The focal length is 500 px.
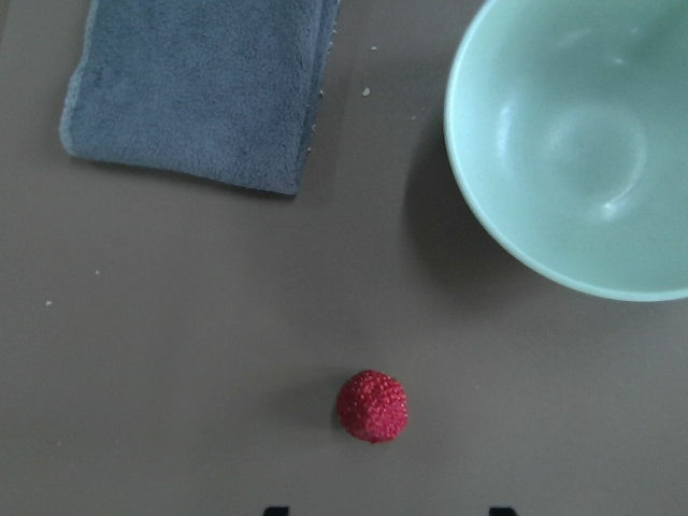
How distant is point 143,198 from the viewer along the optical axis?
25.5cm

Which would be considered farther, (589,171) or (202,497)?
(202,497)

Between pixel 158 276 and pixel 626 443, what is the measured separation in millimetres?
236

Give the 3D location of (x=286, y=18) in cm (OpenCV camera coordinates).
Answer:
(-2.8, -11.4, 23.8)

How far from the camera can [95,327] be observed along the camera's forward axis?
256 millimetres

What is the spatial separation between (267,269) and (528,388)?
136mm

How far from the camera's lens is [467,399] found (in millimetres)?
234

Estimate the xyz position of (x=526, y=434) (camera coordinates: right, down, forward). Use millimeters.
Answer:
(84, 83, 231)

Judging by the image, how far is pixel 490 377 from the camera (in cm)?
23.3

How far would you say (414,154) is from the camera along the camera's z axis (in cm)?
23.9

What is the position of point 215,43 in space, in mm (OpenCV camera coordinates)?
(-64, -105, 245)

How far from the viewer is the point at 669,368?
224 mm

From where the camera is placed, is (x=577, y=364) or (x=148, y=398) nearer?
(x=577, y=364)

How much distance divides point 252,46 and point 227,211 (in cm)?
8.1

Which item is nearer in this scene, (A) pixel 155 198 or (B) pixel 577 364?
(B) pixel 577 364

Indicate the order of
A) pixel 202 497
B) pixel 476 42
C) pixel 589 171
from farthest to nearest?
pixel 202 497
pixel 589 171
pixel 476 42

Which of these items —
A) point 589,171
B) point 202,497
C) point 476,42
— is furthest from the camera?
point 202,497

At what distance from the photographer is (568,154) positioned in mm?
229

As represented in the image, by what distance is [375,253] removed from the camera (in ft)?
0.79

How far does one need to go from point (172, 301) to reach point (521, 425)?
179 millimetres

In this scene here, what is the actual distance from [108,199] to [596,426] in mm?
262

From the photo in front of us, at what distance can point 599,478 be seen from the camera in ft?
0.74

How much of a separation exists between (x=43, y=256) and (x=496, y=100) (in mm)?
239
